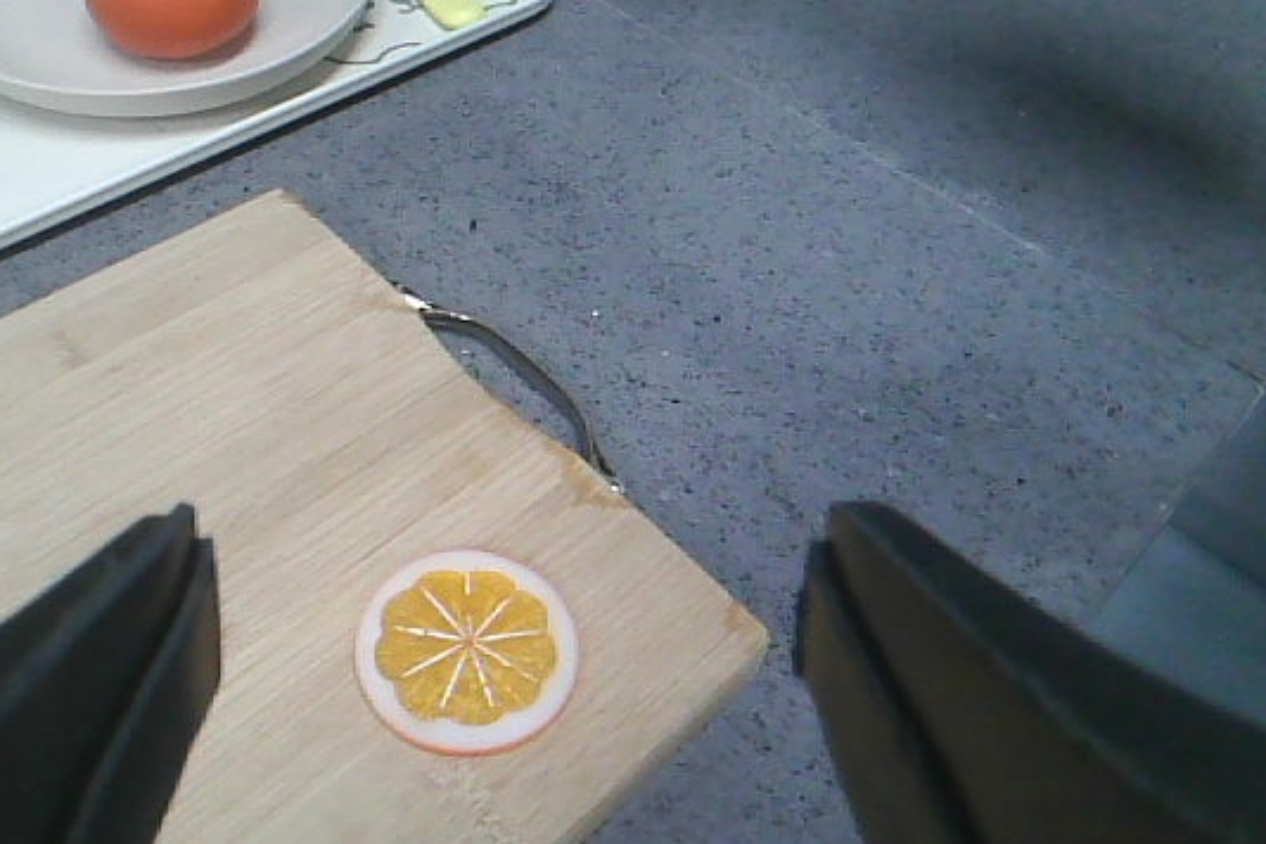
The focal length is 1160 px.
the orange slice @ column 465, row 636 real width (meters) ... 0.06
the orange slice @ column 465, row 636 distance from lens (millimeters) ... 310
